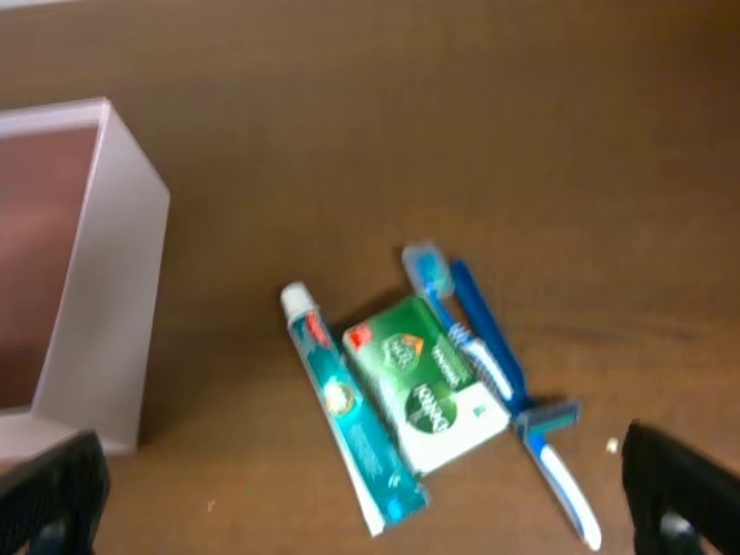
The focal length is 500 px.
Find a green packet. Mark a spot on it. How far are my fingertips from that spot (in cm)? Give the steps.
Where the fingertips would meet: at (344, 459), depth ≈ 9.5 cm
Green packet: at (444, 410), depth ≈ 25.6 cm
Ahead = object depth - fingertip depth = 25.6 - 9.5 = 16.1 cm
Right of the fingertips ≈ 5.1 cm
Down from the fingertips ≈ 3.4 cm
Distance = √(ahead² + right² + down²) = √(16.1² + 5.1² + 3.4²) = 17.2 cm
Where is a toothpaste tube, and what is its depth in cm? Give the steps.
Pixel: (392, 495)
Edge pixels: (285, 286), (402, 519)
Size in pixels = √((402 - 285)² + (519 - 286)²) = 261 px
True size ≈ 14.6 cm
Distance from the camera = focal length × true size / size in pixels = 500 × 14.6 / 261 = 28.0 cm
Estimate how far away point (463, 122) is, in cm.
39.3
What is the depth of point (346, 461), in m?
0.270
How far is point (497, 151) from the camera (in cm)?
37.5
